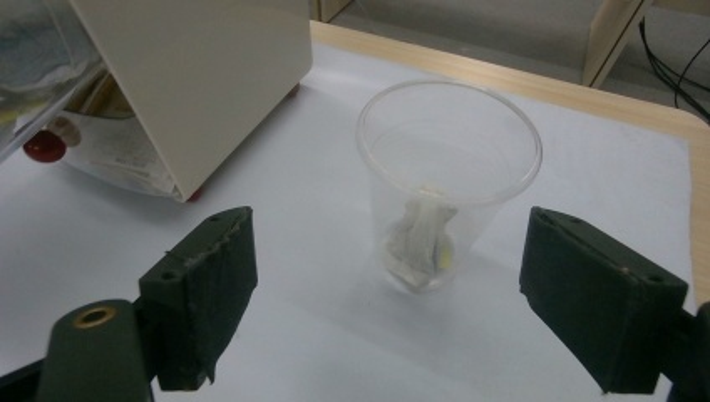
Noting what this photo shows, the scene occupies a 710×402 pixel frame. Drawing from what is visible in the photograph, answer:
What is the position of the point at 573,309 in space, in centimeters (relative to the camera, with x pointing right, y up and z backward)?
(4.6, -2.3, -7.7)

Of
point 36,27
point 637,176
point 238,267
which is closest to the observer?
point 238,267

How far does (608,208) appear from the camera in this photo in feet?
0.785

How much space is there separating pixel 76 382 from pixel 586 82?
5.437ft

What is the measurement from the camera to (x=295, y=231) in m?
0.223

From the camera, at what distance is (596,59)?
4.316 ft

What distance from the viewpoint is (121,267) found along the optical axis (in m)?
0.207

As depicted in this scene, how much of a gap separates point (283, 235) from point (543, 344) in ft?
0.503

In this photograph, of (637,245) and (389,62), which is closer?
(637,245)

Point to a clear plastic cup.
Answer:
(447, 178)

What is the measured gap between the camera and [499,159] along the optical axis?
0.160 m

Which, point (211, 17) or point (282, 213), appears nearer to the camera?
point (211, 17)

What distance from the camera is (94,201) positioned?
0.235 m

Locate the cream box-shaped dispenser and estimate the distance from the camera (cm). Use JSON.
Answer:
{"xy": [208, 76], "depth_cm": 19.2}

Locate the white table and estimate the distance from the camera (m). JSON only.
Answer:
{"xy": [352, 344], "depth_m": 0.184}

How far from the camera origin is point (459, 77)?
352 mm

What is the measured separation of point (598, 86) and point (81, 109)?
1607 millimetres

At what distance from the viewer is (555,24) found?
1.644 meters

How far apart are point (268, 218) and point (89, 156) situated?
104 mm

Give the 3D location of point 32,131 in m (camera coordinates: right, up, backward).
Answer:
(-0.118, 0.025, -0.132)
